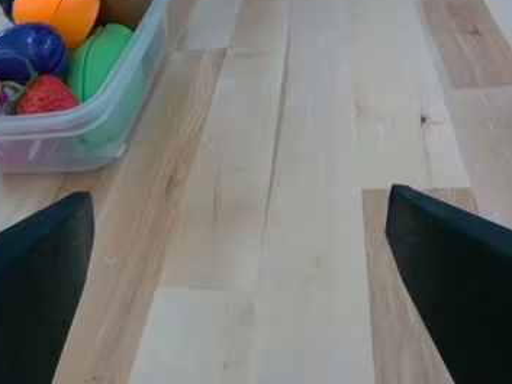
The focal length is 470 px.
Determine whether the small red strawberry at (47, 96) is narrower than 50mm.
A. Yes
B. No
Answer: A.
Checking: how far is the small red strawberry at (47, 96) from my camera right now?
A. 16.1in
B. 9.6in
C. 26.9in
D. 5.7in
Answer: B.
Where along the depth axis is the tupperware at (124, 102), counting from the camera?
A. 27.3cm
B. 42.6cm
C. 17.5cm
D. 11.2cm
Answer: A.
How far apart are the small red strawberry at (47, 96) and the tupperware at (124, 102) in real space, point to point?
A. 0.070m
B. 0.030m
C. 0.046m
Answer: C.
